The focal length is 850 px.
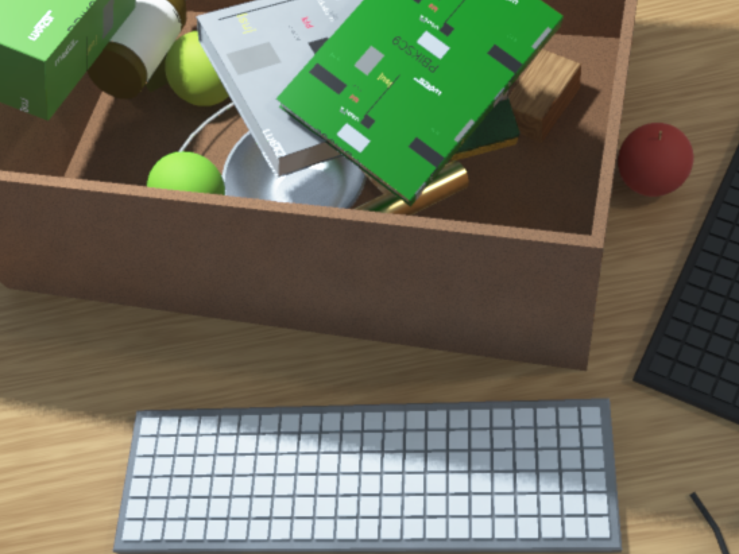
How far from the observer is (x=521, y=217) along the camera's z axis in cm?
83.7

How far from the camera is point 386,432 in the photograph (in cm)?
74.5

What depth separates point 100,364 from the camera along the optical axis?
33.34 inches

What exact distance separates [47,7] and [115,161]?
0.751ft

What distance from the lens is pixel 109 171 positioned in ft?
3.15

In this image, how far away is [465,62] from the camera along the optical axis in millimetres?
699

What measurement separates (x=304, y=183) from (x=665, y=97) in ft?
1.27

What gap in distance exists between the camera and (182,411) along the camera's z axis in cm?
79.0

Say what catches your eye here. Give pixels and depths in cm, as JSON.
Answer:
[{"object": "box", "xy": [47, 18], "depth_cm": 75.4}]

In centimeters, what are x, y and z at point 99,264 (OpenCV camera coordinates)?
(-24.8, -1.1, 79.4)

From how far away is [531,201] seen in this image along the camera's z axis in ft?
2.77

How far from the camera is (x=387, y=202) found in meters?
0.74

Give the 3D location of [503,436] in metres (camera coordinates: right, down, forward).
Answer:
(0.116, 0.137, 0.720)

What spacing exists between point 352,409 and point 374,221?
22.3 cm
